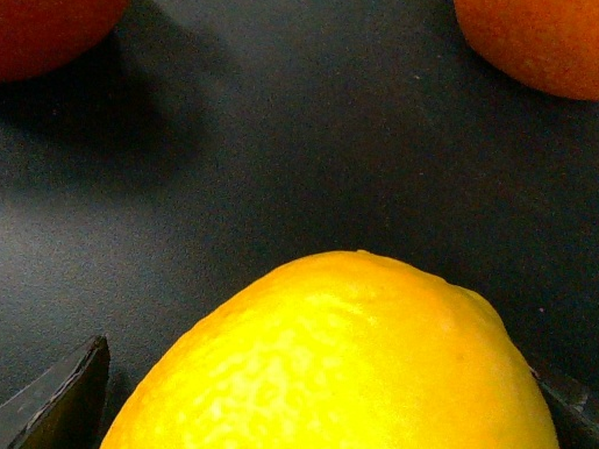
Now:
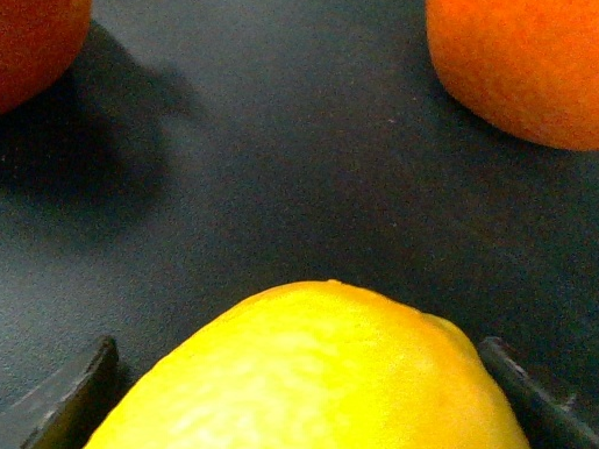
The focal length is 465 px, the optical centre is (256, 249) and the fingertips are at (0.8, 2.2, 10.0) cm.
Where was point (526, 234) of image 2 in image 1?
[548, 183]
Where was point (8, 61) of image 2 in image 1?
[69, 11]
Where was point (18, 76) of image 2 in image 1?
[75, 27]
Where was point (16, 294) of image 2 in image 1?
[71, 236]
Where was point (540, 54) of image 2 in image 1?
out of view
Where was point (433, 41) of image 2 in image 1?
out of view
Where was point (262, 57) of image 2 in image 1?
[292, 17]
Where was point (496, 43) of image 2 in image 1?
out of view
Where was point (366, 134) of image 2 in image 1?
[393, 90]
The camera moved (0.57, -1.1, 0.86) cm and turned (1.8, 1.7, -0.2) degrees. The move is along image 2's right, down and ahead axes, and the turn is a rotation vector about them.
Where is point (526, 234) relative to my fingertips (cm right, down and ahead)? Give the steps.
Match in image 1: (548, 183)
Lens distortion: small
Without the rotation = (548, 183) rotated by (-1.8, -1.7, 0.2) degrees = (528, 200)
Parallax in y = 200 − 234 = -34 px
Pixels from centre = 200 − 249 = -49 px
Depth = (focal length × move down − pixels from centre × move ahead) ÷ parallax = (465 × (-1.1) − (-49) × 0.86) ÷ (-34) = (-511.5 − (-42.14)) ÷ (-34) = -469.36 ÷ (-34) = 13.8 cm
Right of the camera = (x − centre x) × depth ÷ focal length = (526 − 256) × 13.8 ÷ 465 = 8.0 cm
Down from the camera = (y − centre y) × depth ÷ focal length = (234 − 249) × 13.8 ÷ 465 = -0.4 cm
From the fingertips = (right, down, depth) − fingertips = (8.0, -0.4, 13.8) − (0.8, 2.2, 10.0) = (7.2, -2.6, 3.8) cm
Between the fingers? no
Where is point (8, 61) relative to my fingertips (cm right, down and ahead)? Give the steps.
Match in image 1: (69, 11)
Lens distortion: small
Without the rotation = (69, 11) rotated by (-1.8, -1.7, 0.2) degrees = (57, 26)
Parallax in x = 57 − 8 = 49 px
Pixels from centre = 57 − 256 = -199 px
Depth = (focal length × move right − pixels from centre × move ahead) ÷ parallax = (465 × 0.57 − (-199) × 0.86) ÷ 49 = (265.05 − (-171.14)) ÷ 49 = 436.19 ÷ 49 = 8.9 cm
Right of the camera = (x − centre x) × depth ÷ focal length = (8 − 256) × 8.9 ÷ 465 = -4.7 cm
Down from the camera = (y − centre y) × depth ÷ focal length = (61 − 249) × 8.9 ÷ 465 = -3.6 cm
From the fingertips = (right, down, depth) − fingertips = (-4.7, -3.6, 8.9) − (0.8, 2.2, 10.0) = (-5.5, -5.8, -1.1) cm
Between the fingers? no
